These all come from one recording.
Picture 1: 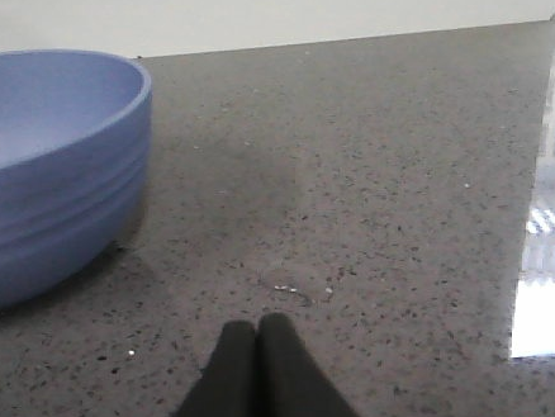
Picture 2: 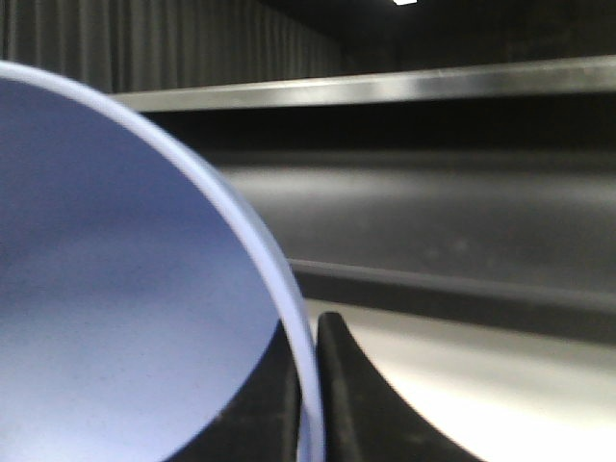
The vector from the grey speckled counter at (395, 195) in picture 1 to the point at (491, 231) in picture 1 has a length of 5.0cm.
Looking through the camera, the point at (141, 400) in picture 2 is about 14.6cm away.
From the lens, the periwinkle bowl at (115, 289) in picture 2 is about 14.6cm away.
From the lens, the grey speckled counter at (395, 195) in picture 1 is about 30.4cm away.
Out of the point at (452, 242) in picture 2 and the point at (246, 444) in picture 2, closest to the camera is the point at (246, 444) in picture 2.
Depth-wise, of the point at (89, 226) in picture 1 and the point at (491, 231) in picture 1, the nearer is the point at (89, 226) in picture 1.
